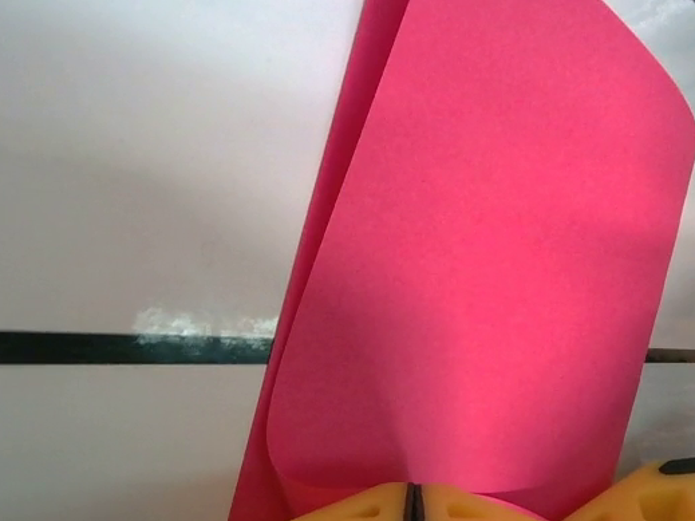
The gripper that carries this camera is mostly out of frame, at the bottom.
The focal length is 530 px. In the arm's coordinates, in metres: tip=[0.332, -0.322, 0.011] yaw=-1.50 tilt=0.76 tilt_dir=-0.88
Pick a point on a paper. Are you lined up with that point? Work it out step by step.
Paper: pixel (468, 336)
Spot straight below the gripper: (403, 500)
Offset right in the image ≈ 0.015 m
Offset up in the image ≈ 0.029 m
Image right, in the arm's axes = (cos(yaw), sin(yaw)) = (cos(-1.50), sin(-1.50)) = (0.071, -0.997)
Image up, in the arm's axes = (-sin(yaw), cos(yaw)) = (0.997, 0.071)
Move = offset right × image right + offset up × image up = 0.015 × (0.071, -0.997) + 0.029 × (0.997, 0.071) = (0.030, -0.013) m
New position = tip + move = (0.332, -0.322) + (0.030, -0.013) = (0.362, -0.335) m
Distance to move = √(0.030² + (-0.013)²) = 0.033 m
Lined up (within 0.02 m)? 0.033 ≥ 0.02, so no
